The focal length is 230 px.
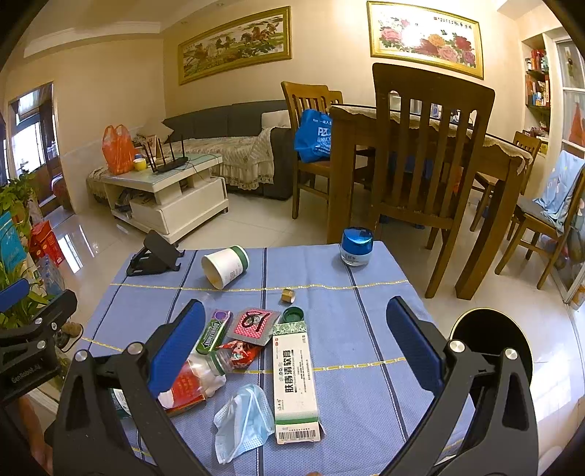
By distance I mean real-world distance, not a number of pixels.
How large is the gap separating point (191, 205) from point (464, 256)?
1792mm

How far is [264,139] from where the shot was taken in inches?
61.86

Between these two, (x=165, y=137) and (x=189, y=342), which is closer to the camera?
(x=189, y=342)

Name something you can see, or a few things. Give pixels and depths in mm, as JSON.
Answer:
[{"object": "blue striped cloth", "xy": [329, 329], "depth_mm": 312}, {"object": "face mask", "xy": [241, 420], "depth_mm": 159}, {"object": "long ointment box", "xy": [296, 381], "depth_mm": 217}, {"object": "blue-lidded jar", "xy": [356, 245], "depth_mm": 411}, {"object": "green bottle cap", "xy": [293, 314], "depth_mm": 326}, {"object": "red wrapper", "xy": [241, 353], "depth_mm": 249}]

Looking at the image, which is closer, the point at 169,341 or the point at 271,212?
the point at 169,341

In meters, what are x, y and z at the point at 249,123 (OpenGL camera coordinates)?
(-0.491, 1.210, -2.193)

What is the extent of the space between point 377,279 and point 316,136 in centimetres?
110.2

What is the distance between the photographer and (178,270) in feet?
1.40

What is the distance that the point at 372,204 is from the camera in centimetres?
83.3

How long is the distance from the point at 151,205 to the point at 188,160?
0.38 m

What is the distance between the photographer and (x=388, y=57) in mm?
1509

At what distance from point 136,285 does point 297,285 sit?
1.110ft

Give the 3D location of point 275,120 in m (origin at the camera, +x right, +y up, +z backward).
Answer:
(-0.187, 1.108, -1.966)

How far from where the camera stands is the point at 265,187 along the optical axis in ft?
5.81

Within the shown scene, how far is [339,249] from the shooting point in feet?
1.57

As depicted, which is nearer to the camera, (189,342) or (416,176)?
(189,342)

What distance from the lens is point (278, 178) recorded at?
1.70m

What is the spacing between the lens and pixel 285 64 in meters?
1.94
